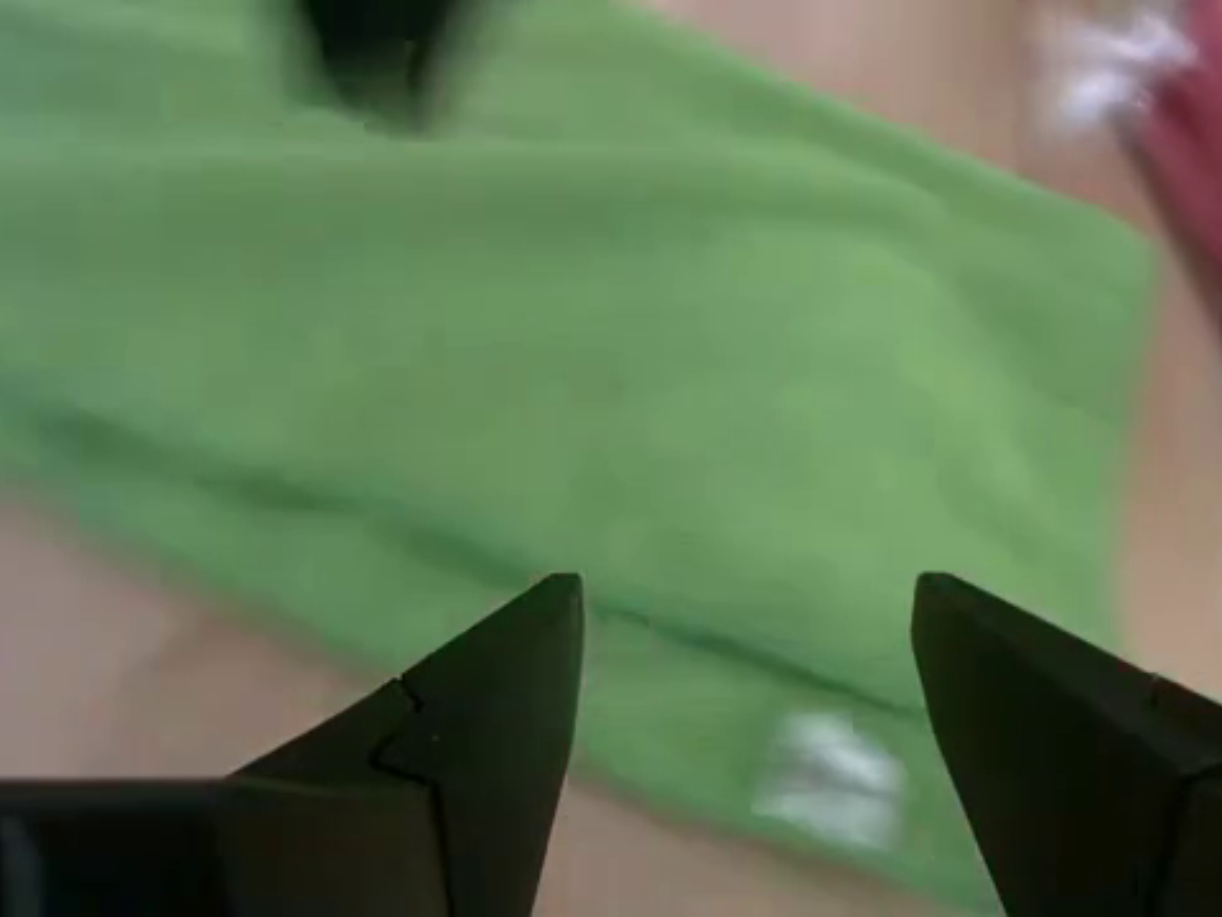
<question>Should the bright green microfiber towel at (x=665, y=340) go down or up in the frame in order to reach the small white care label at (x=833, y=785)?</question>
<answer>Down.</answer>
<question>Based on the photo, is the small white care label at (x=833, y=785) narrow enough to grip with fingers that open to 5 cm?</question>
<answer>Yes.</answer>
